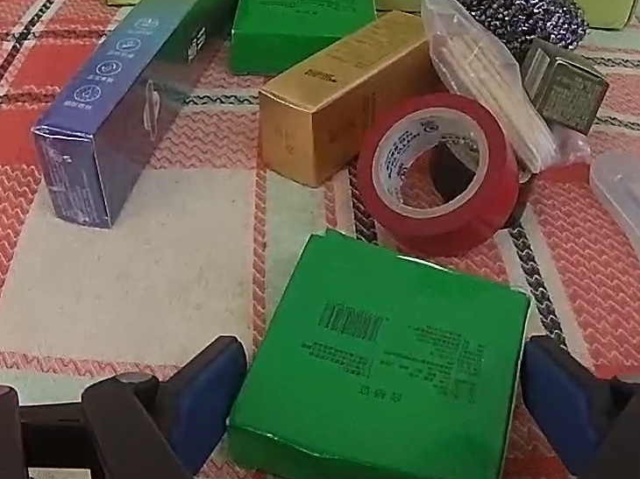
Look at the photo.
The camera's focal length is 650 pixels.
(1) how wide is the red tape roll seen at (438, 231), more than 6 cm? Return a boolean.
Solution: false
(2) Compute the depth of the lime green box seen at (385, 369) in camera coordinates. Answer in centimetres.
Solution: 13.9 cm
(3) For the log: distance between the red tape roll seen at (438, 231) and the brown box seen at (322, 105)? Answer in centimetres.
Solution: 5.4 cm
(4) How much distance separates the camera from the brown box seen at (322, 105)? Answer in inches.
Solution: 7.9 in
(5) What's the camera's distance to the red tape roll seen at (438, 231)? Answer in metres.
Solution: 0.185 m
